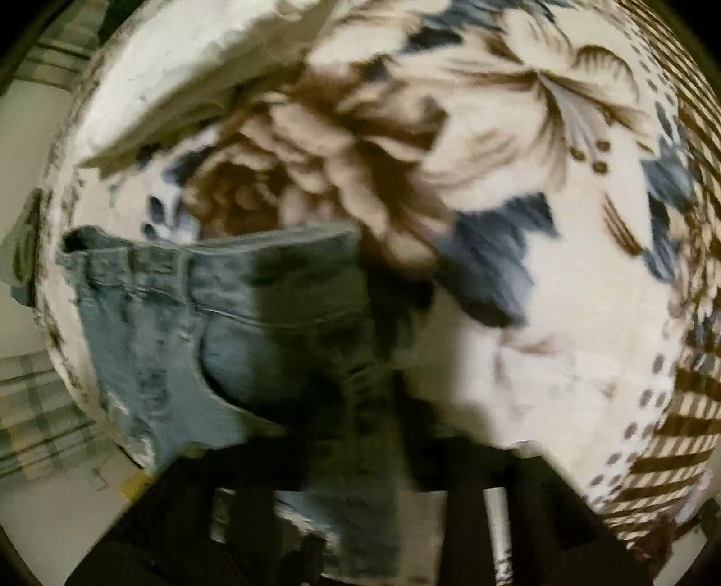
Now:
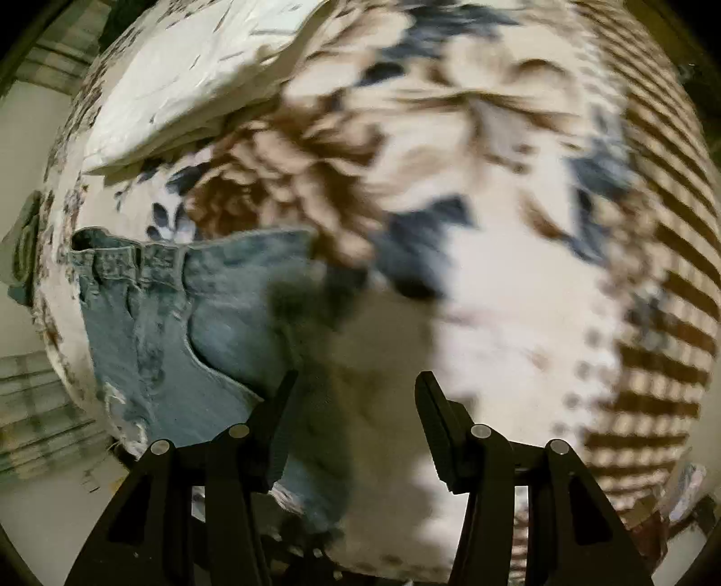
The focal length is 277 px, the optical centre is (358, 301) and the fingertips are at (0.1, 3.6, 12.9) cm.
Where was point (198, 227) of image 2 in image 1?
[202, 225]
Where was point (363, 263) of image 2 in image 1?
[422, 274]
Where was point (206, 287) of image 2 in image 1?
[220, 304]
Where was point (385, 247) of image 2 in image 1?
[450, 255]
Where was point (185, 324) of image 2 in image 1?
[195, 345]
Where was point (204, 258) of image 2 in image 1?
[214, 267]
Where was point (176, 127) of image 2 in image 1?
[173, 105]
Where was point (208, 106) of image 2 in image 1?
[213, 74]
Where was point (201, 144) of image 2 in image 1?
[203, 124]
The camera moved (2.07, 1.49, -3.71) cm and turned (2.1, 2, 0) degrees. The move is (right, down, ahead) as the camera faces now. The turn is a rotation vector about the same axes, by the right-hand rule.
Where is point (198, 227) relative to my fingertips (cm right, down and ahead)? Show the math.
Same point in image 1: (202, 225)
Lens distortion: too large to triangulate
Depth ≈ 18.4 cm
Right of the camera ≈ -12.4 cm
Down from the camera ≈ -5.7 cm
Offset = (right, down, depth) - fingertips = (-12.4, -5.7, 18.4) - (0.1, 3.6, 12.9) = (-12.5, -9.3, 5.5) cm
Between the fingers? no
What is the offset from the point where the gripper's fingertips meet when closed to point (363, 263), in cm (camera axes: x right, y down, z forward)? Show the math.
Same point in image 1: (422, 274)
Lens distortion: small
With the camera's turn undone = (422, 274) rotated by (-2.1, -2, 0) degrees = (412, 284)
Disparity in x = 412 - 363 = 49 px
Pixels from centre = 412 - 358 = 54 px
Depth = (focal length * move right - pixels from centre * move ahead) / disparity = (277 * 2.07 - 54 * (-3.71)) / 49 = (573.39 - (-200.34)) / 49 = 773.73 / 49 = 15.8 cm
Right of the camera = (x - centre x) * depth / focal length = (363 - 358) * 15.8 / 277 = 0.3 cm
Down from the camera = (y - centre y) * depth / focal length = (263 - 301) * 15.8 / 277 = -2.2 cm
Offset = (right, down, depth) - fingertips = (0.3, -2.2, 15.8) - (0.1, 3.6, 12.9) = (0.2, -5.8, 2.9) cm
Between the fingers? no
